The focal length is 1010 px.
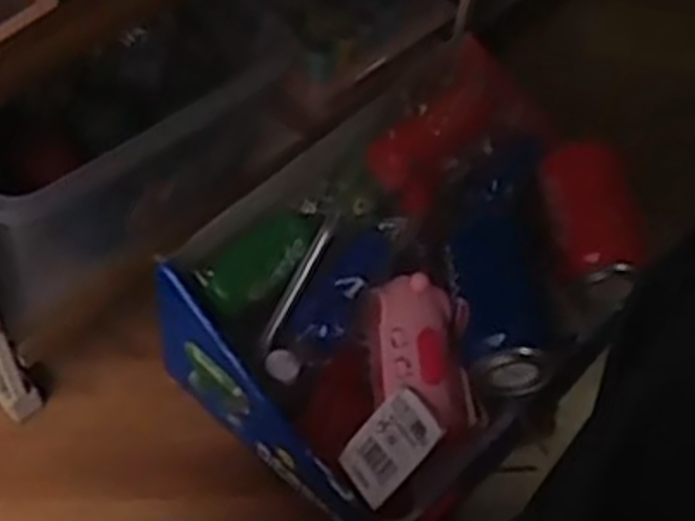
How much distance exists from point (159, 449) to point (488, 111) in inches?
13.97

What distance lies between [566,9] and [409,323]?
57.1 cm

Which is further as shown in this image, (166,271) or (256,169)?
(256,169)

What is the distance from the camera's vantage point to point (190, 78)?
78.5 centimetres

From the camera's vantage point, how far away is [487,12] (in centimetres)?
96.8

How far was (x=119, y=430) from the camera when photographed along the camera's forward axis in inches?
29.70

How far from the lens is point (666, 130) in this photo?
965 mm

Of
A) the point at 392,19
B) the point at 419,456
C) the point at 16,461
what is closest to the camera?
the point at 419,456

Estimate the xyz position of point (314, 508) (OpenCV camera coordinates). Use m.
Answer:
(-0.023, 0.172, 0.698)

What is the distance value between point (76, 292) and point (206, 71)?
202mm

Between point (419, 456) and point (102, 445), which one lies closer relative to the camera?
point (419, 456)

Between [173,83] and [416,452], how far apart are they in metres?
0.35

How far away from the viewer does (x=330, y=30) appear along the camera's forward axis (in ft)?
2.49

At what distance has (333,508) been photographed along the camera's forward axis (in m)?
0.69

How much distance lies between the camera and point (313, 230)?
736 mm

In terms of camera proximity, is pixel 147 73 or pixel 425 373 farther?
pixel 147 73

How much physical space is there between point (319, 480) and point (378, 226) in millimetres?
187

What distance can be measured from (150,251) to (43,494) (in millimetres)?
192

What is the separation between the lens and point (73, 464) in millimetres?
733

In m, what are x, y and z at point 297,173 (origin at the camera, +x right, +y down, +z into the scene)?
(-0.036, -0.063, 0.725)

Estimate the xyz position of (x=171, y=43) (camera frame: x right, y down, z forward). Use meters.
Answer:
(-0.131, -0.161, 0.745)

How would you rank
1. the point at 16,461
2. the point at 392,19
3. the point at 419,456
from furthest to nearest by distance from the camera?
the point at 392,19 > the point at 16,461 > the point at 419,456

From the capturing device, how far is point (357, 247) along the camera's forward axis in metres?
0.73
